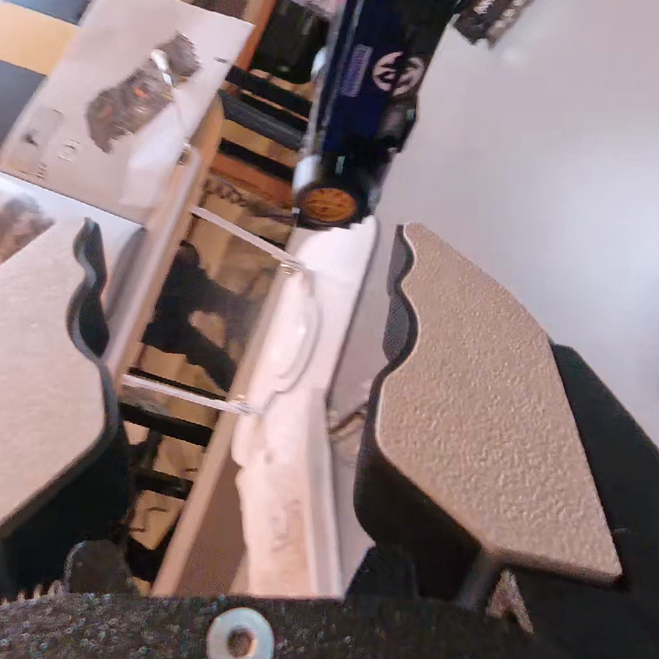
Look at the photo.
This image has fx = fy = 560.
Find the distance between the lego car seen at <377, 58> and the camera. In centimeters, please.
About 14.0 cm.
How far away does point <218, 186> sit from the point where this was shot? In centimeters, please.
About 330.9 cm.
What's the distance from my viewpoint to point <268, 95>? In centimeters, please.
About 154.8 cm.
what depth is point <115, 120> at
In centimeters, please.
About 38.1 cm.
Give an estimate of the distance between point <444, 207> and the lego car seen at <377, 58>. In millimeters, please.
About 228 mm.
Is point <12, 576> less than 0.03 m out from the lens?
No.
